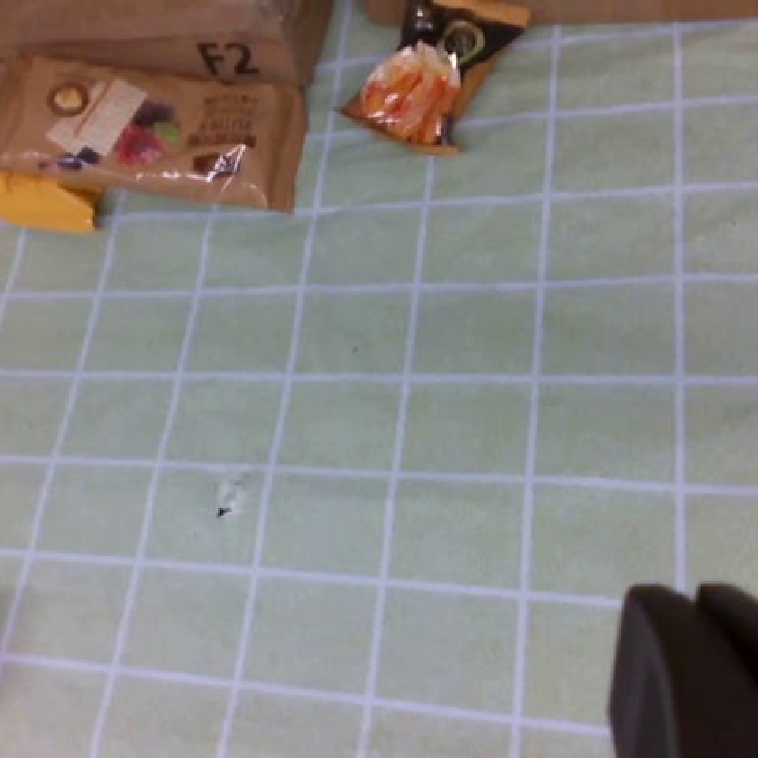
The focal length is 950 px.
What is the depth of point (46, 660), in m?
0.358
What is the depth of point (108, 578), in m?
0.365
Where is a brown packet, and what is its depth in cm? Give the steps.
Pixel: (73, 122)
Endpoints: (134, 190), (148, 72)
Span in pixels = √((148 - 134)² + (190 - 72)²) = 119 px
Actual span ≈ 5.5 cm
Depth = focal length × actual span / span in pixels = 950 × 5.5 / 119 = 43.9 cm
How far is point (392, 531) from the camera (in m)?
0.341
